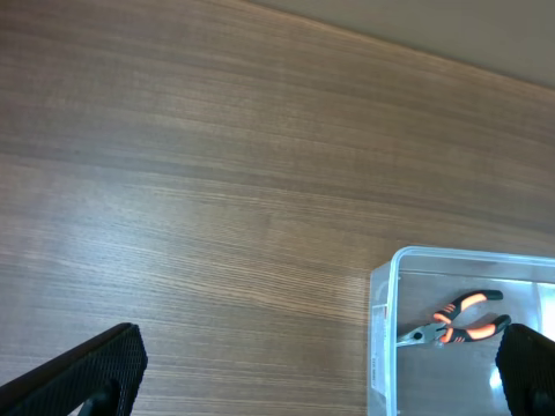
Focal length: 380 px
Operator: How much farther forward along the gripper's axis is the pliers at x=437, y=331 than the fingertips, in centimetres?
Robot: About 24.4 cm.
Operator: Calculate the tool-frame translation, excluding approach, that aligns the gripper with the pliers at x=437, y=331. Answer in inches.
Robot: Right: 4.9 in and down: 9.2 in.
